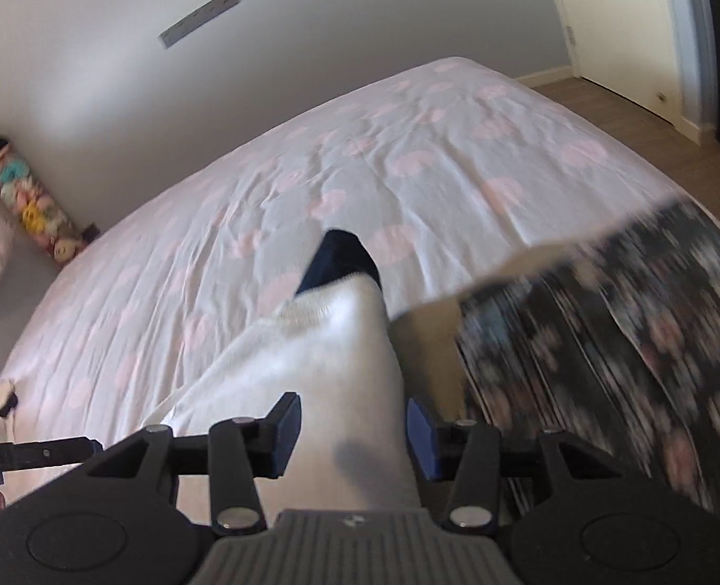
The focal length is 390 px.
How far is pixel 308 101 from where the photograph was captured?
1.76m

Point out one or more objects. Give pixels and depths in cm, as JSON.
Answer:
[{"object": "floral garment", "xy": [627, 350], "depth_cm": 16.5}]

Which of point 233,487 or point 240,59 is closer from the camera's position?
point 233,487

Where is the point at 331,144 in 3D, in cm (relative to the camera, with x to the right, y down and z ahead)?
(-6.1, -31.6, 79.9)

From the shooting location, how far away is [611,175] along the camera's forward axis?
15.40 inches

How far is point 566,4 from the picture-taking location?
51.61 inches

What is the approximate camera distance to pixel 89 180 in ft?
6.20

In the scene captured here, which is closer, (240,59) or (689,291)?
(689,291)

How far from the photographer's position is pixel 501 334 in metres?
0.20

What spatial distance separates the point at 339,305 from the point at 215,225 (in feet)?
1.94

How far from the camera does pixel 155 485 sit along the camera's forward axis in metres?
0.06

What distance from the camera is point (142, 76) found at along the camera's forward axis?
1566 millimetres

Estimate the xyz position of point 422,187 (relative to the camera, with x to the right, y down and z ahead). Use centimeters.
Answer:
(8.6, -14.5, 52.9)

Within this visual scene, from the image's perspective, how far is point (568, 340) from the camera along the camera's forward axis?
18.3 cm

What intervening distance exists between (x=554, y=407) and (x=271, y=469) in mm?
142

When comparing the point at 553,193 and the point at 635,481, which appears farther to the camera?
the point at 553,193

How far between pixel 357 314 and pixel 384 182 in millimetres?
383

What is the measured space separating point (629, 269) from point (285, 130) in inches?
41.03
